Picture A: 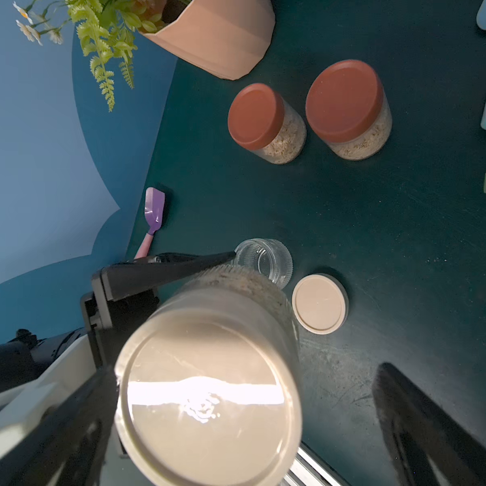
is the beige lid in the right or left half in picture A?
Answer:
Right
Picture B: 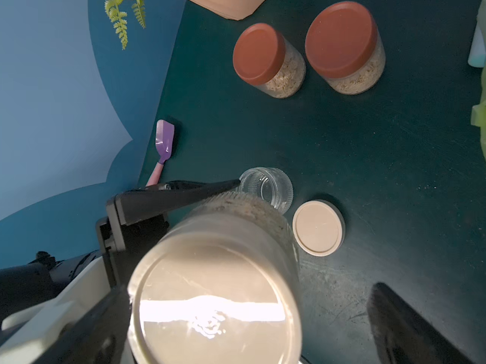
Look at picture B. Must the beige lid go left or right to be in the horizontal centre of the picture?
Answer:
Left
